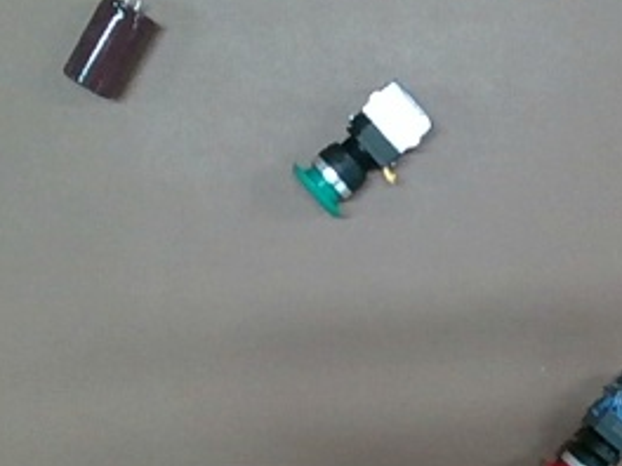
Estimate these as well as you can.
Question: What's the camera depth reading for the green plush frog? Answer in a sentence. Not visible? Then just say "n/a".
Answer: n/a

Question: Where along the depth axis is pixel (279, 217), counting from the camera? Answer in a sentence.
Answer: The estimated depth of pixel (279, 217) from the camera is 0.544 m.

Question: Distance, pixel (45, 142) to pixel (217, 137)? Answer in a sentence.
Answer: Measured point to point, pixel (45, 142) and pixel (217, 137) are 0.100 m apart.

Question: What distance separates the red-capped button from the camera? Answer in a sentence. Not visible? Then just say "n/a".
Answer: Looking through the camera, the red-capped button is about 0.515 m away.

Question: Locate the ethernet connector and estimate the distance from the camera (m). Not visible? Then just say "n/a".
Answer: n/a

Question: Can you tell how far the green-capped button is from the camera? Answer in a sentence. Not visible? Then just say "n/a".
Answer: From the lens, the green-capped button is about 0.512 m away.

